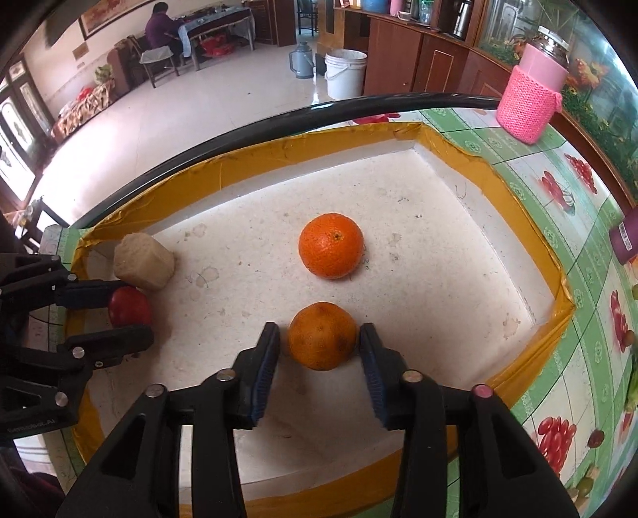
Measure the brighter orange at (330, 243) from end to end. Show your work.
True size ≈ 3.4 cm
Edges: (313, 218), (350, 274)
Apparent size = √((350 - 313)² + (274 - 218)²) = 67 px
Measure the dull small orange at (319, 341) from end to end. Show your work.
True size ≈ 3.1 cm
Edges: (303, 366), (342, 308)
Apparent size = √((342 - 303)² + (366 - 308)²) = 70 px
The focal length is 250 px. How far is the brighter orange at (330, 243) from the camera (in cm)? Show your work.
Distance from the camera = focal length · true size / apparent size = 250 · 3.4 / 67 = 12.7 cm
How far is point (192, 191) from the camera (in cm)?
14.3
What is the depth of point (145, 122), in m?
1.60
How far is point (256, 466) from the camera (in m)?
0.09
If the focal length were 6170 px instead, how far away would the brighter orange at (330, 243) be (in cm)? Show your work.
Distance from the camera = focal length · true size / apparent size = 6170 · 3.4 / 67 = 313.1 cm
